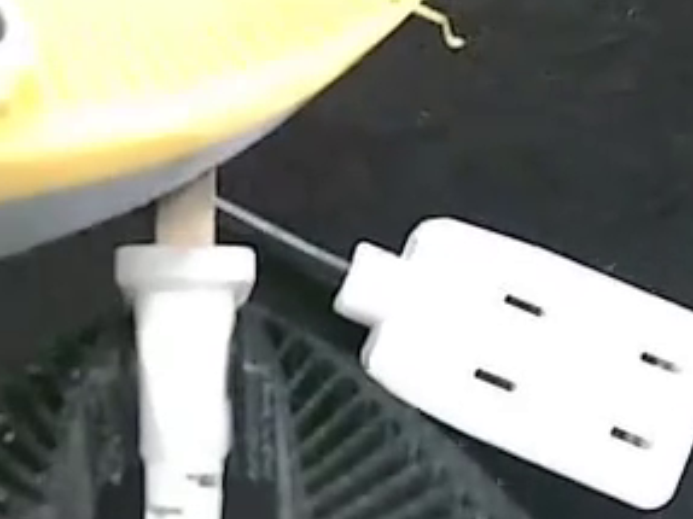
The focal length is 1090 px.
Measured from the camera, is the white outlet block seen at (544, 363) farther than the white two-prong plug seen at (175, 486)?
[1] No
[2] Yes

[2]

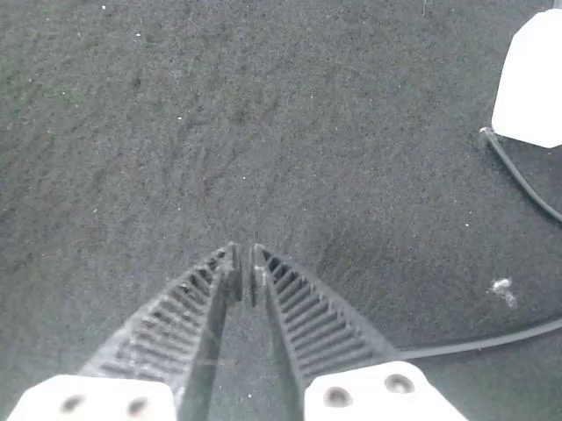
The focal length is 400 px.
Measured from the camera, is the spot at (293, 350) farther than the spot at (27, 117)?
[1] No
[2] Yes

[1]

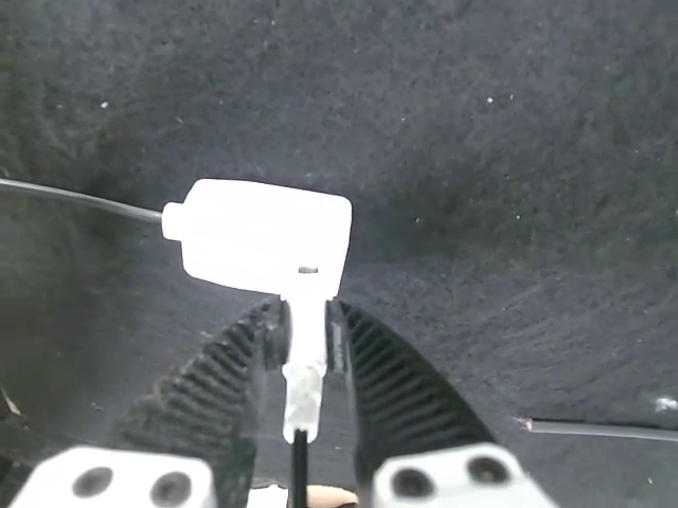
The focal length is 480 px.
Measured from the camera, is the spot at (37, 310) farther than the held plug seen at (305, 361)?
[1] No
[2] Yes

[2]

